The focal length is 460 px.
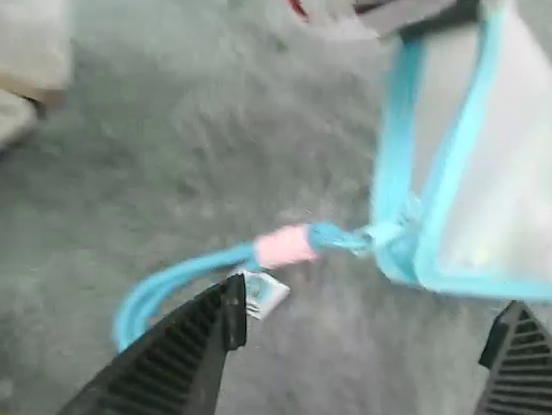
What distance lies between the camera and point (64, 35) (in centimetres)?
22.9

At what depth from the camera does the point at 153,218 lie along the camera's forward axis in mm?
235

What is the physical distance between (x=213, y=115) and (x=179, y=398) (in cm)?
18.5

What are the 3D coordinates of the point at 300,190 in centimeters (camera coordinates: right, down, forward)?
(1.4, -1.0, 26.0)

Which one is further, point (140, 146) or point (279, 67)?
point (279, 67)

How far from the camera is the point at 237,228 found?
24.7 centimetres

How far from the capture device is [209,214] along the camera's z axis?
0.799ft

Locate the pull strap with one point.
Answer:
(282, 247)

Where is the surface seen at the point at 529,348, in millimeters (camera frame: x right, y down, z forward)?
(55, 31, 99)

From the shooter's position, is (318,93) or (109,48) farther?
(318,93)

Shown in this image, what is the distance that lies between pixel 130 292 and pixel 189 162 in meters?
0.072

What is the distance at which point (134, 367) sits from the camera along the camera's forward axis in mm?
92

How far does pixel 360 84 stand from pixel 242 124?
0.079 m

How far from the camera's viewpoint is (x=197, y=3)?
0.255 m

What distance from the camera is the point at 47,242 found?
0.220 m

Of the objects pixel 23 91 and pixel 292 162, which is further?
pixel 292 162

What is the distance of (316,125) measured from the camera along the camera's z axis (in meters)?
0.267

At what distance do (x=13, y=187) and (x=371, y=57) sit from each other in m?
0.208
